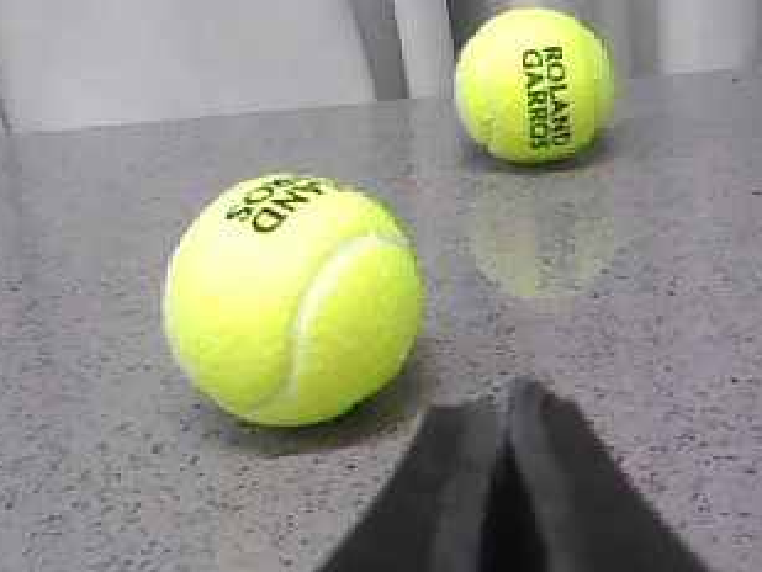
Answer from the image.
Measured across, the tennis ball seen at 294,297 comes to 6.8 cm.
